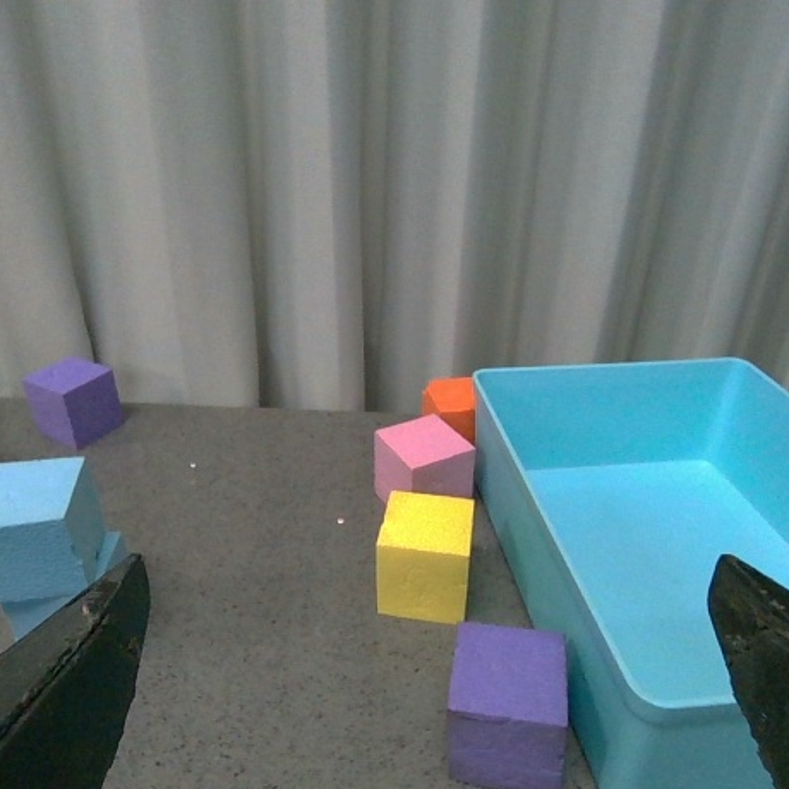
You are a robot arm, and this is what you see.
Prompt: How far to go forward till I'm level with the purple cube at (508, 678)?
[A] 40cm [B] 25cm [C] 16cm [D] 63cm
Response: [C]

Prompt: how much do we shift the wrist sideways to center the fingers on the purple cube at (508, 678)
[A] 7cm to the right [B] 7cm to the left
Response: [A]

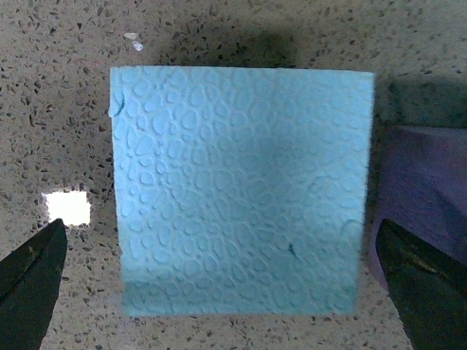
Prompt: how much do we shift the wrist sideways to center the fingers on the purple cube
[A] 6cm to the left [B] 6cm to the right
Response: [B]

